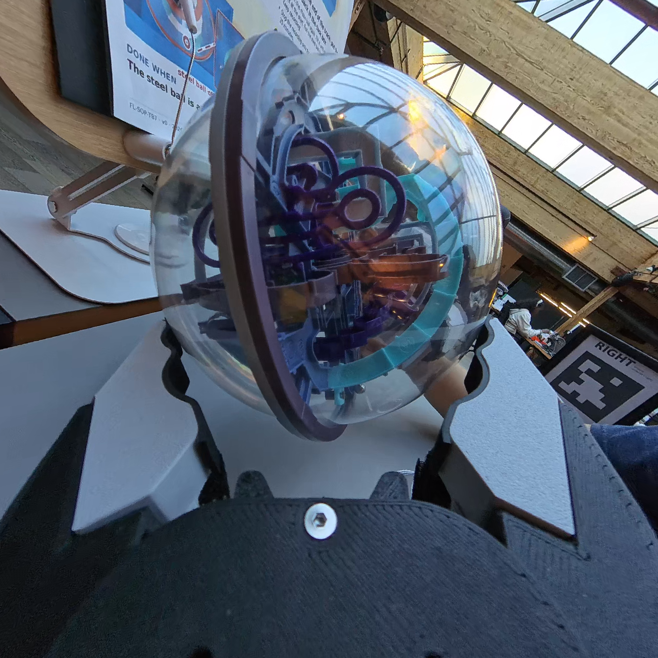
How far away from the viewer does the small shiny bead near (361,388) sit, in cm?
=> 9.6 cm.
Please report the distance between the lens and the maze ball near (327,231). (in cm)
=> 8.3 cm.
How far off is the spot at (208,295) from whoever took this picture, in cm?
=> 8.6 cm.
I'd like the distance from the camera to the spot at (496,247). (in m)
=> 0.104 m.
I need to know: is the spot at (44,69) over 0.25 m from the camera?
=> No.
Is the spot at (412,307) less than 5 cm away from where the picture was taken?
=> No.
